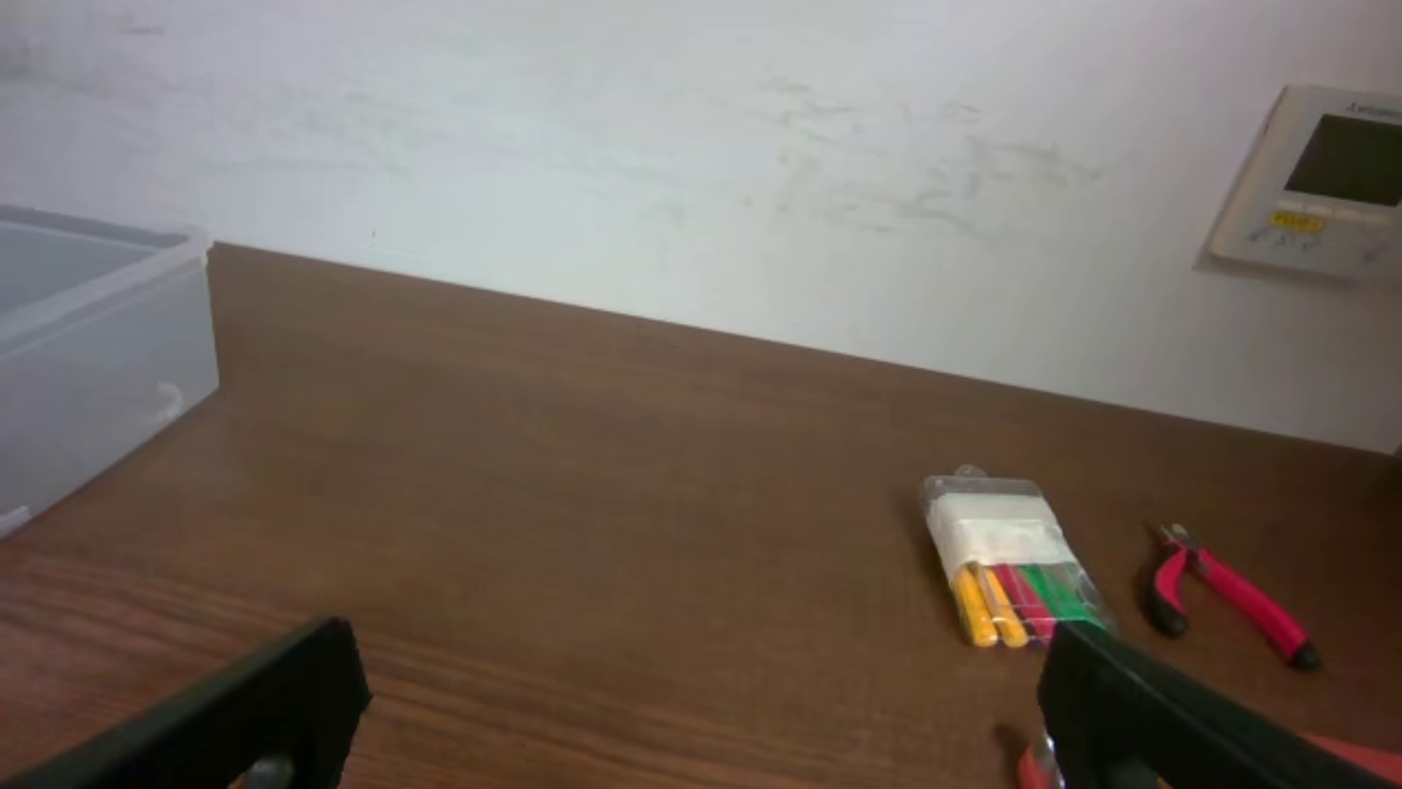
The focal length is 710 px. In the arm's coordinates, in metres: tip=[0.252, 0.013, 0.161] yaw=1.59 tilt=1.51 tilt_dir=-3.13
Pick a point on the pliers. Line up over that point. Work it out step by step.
Pliers: pixel (1186, 555)
Going straight down, the gripper lands: below the picture
Offset right in the picture ≈ 0.315 m
Offset up in the picture ≈ 0.257 m
Picture right, in the arm's axes = (cos(yaw), sin(yaw)) = (cos(1.59), sin(1.59)) = (-0.019, 1.000)
Picture up, in the arm's axes = (-sin(yaw), cos(yaw)) = (-1.000, -0.019)
Move = offset right × picture right + offset up × picture up = 0.315 × (-0.019, 1.000) + 0.257 × (-1.000, -0.019) = (-0.263, 0.310) m
Goal = tip + move = (0.252, 0.013) + (-0.263, 0.310) = (-0.011, 0.323) m
Distance to move = √((-0.263)² + 0.310²) = 0.407 m
Lined up before the move (within 0.02 m)? 0.407 ≥ 0.02, so no
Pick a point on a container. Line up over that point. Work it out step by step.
Container: pixel (110, 369)
Going straight down, the gripper lands: below the picture
Offset right in the picture ≈ -0.273 m
Offset up in the picture ≈ 0.237 m
Picture right, in the arm's axes = (cos(yaw), sin(yaw)) = (cos(1.59), sin(1.59)) = (-0.019, 1.000)
Picture up, in the arm's axes = (-sin(yaw), cos(yaw)) = (-1.000, -0.019)
Move = offset right × picture right + offset up × picture up = -0.273 × (-0.019, 1.000) + 0.237 × (-1.000, -0.019) = (-0.232, -0.278) m
Goal = tip + move = (0.252, 0.013) + (-0.232, -0.278) = (0.020, -0.265) m
Distance to move = √((-0.232)² + (-0.278)²) = 0.362 m
Lined up before the move (within 0.02 m)? 0.362 ≥ 0.02, so no
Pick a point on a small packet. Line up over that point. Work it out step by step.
Small packet: pixel (1019, 581)
Going straight down, the gripper lands: below the picture
Offset right in the picture ≈ 0.181 m
Offset up in the picture ≈ 0.198 m
Picture right, in the arm's axes = (cos(yaw), sin(yaw)) = (cos(1.59), sin(1.59)) = (-0.019, 1.000)
Picture up, in the arm's axes = (-sin(yaw), cos(yaw)) = (-1.000, -0.019)
Move = offset right × picture right + offset up × picture up = 0.181 × (-0.019, 1.000) + 0.198 × (-1.000, -0.019) = (-0.201, 0.177) m
Goal = tip + move = (0.252, 0.013) + (-0.201, 0.177) = (0.051, 0.190) m
Distance to move = √((-0.201)² + 0.177²) = 0.268 m
Lined up before the move (within 0.02 m)? 0.268 ≥ 0.02, so no
